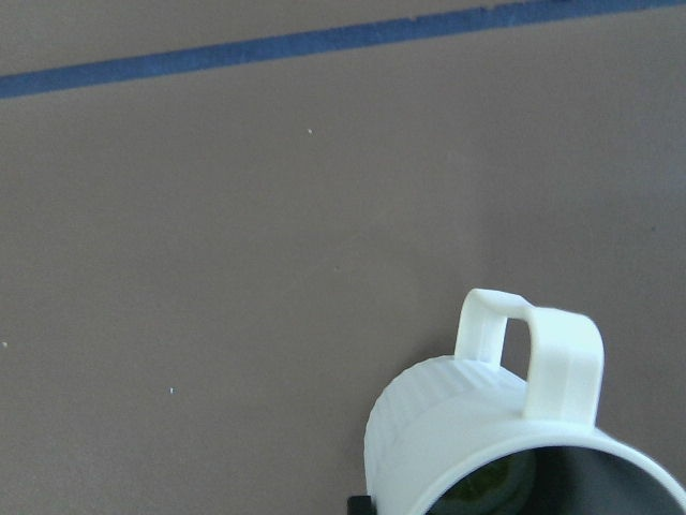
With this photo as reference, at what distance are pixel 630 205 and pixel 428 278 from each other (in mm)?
92

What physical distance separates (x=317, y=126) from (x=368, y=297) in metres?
0.077

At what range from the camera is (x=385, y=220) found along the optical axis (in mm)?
216

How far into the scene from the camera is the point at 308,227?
0.217m

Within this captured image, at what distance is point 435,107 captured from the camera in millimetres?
214

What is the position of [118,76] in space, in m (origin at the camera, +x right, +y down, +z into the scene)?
(-0.098, -0.080, 0.217)

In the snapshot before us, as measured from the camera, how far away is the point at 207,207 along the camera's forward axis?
0.218 m

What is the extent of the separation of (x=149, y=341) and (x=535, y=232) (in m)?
0.175

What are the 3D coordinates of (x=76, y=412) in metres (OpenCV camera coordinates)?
(-0.119, 0.068, 0.222)

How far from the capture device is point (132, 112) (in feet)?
0.712

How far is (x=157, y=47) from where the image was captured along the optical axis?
0.708 feet

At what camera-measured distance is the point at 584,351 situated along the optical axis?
164 mm

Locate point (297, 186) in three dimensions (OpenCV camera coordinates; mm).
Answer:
(-20, -32, 217)

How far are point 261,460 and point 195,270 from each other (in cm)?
8.9

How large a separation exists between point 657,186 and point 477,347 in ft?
0.340

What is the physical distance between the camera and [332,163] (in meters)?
0.216

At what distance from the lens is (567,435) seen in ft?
0.503

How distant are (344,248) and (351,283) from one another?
0.62 inches
